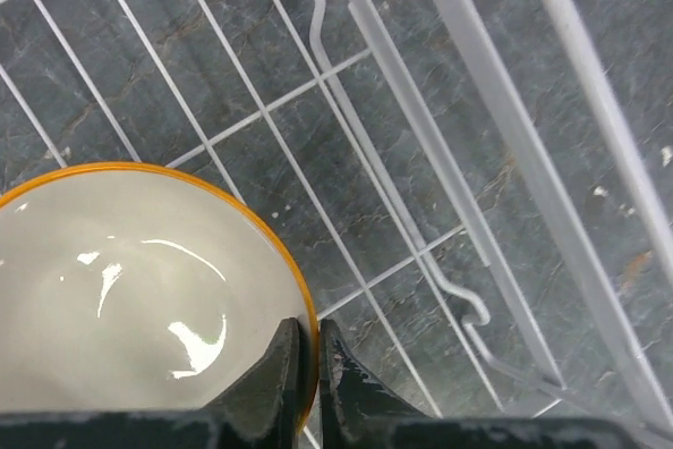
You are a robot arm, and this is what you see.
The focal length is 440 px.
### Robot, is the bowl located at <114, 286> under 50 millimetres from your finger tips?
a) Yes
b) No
b

